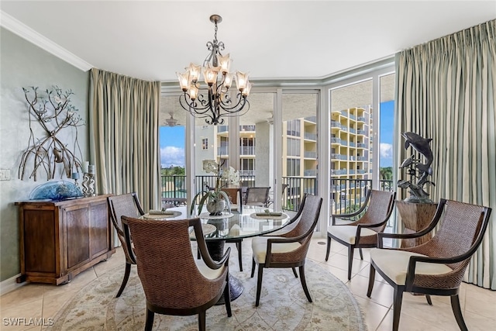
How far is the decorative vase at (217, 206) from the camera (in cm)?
237.1
